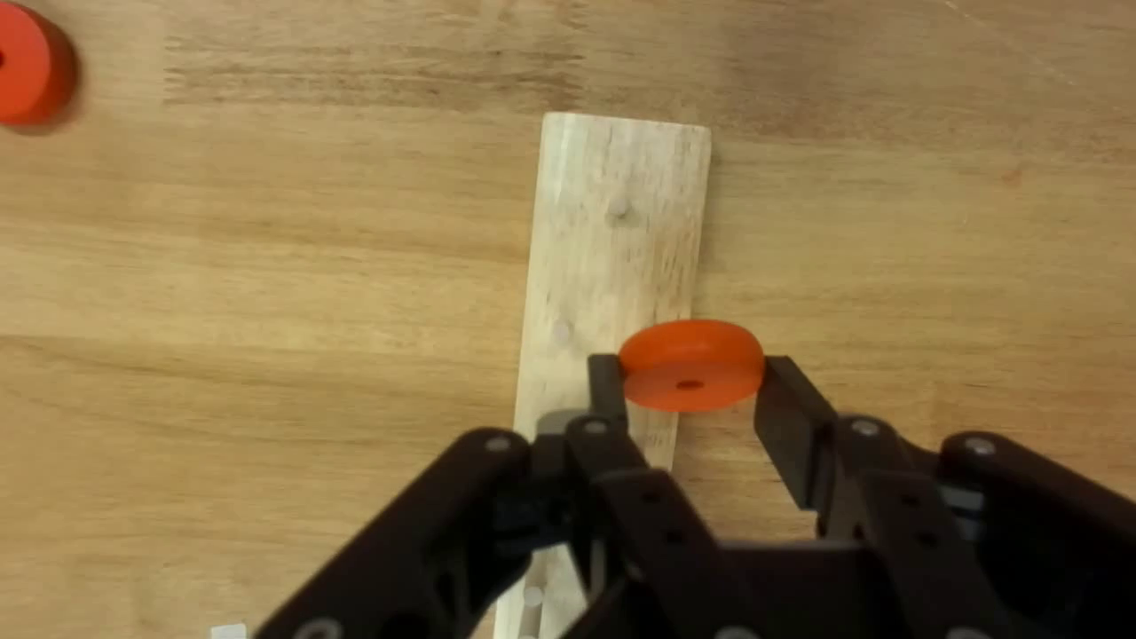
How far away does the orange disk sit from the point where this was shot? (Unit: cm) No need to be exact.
15 cm from the camera.
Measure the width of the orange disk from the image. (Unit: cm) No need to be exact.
Something like 4 cm.
